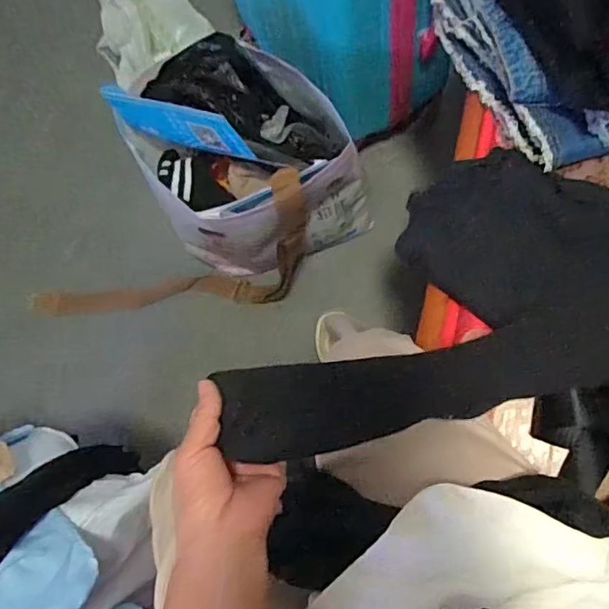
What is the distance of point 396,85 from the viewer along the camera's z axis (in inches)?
37.59

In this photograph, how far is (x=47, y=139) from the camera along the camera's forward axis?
61.90 inches

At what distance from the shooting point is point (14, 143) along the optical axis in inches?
61.40

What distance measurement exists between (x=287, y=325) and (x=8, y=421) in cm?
55.9

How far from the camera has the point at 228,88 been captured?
81.5cm

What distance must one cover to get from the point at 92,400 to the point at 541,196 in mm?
913

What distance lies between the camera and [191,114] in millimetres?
765

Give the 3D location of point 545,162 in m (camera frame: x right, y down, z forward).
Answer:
(0.251, -0.144, 0.532)

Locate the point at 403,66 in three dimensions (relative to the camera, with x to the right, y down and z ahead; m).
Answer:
(0.177, -0.394, 0.926)

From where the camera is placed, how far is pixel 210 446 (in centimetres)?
37.4

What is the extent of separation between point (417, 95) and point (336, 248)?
1.037 ft

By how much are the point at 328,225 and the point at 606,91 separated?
0.557 metres

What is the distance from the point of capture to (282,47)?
100.6 cm

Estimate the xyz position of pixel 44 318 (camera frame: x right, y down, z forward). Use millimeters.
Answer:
(-488, 35, 1163)

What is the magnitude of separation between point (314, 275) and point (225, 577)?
0.775m

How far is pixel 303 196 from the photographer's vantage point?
2.635 ft

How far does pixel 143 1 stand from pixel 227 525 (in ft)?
3.849

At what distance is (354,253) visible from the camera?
1.086 metres
